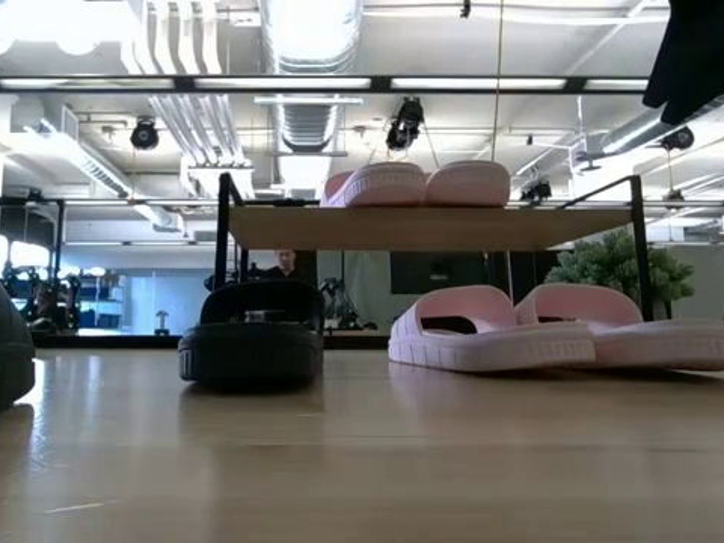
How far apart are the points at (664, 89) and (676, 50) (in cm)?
2.4
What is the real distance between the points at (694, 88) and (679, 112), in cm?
1.8
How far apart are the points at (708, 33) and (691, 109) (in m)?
0.07
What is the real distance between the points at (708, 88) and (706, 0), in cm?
6.6
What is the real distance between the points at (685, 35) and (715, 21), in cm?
1.6
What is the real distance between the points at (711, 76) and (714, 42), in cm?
5.9
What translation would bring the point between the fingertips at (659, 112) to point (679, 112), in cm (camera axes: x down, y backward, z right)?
-0.2, -0.7, 1.9
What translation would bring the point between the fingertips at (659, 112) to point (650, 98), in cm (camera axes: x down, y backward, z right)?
-0.4, 1.6, -1.8
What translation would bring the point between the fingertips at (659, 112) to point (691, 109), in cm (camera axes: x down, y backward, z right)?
-0.3, -0.4, 2.6
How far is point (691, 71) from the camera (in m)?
0.31
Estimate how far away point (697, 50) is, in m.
0.31
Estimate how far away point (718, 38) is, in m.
0.30
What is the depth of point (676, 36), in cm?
31.8
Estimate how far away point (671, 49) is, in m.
0.32
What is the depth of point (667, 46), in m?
0.32
